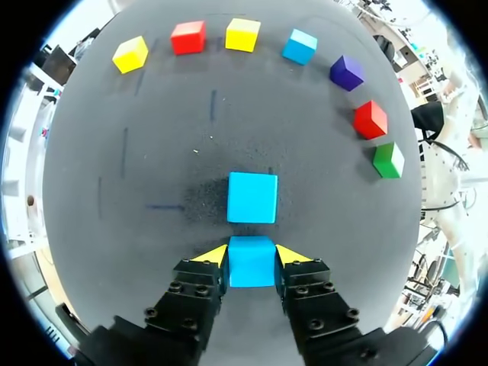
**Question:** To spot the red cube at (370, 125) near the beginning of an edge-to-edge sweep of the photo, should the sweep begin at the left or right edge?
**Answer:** Right

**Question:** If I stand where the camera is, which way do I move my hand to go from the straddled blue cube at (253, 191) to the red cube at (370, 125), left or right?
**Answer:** Right

